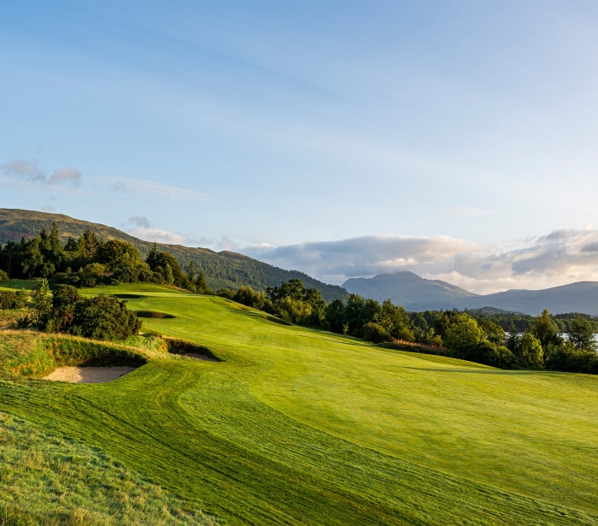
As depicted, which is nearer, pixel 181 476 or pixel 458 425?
pixel 181 476

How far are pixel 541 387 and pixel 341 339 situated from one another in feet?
88.1

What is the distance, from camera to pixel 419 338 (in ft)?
225

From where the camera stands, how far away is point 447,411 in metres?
14.7

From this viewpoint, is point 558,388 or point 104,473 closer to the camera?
point 104,473

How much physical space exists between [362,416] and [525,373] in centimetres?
2106

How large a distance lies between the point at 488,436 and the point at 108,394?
11435mm

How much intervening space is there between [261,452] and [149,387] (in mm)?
7106

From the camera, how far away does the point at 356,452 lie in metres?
10.1

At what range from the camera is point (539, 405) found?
55.7 ft

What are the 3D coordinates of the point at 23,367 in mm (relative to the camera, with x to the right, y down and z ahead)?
(-11029, 4172, 16984)

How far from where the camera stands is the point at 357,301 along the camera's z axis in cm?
7681

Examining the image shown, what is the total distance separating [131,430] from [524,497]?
8761 mm

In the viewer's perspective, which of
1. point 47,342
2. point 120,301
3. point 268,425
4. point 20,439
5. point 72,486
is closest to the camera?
point 72,486

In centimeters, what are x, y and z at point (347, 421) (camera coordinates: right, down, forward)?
(144, 473, 1269)

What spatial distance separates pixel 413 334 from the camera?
65312mm

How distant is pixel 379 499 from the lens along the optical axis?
7.82m

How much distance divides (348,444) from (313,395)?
18.0ft

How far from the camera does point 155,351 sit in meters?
22.4

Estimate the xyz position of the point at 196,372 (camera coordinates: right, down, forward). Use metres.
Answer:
(-4.47, 4.75, 18.44)

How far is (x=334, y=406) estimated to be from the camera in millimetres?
14461

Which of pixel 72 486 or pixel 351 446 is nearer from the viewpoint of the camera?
pixel 72 486

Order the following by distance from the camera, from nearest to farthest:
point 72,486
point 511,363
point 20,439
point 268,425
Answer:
point 72,486, point 20,439, point 268,425, point 511,363
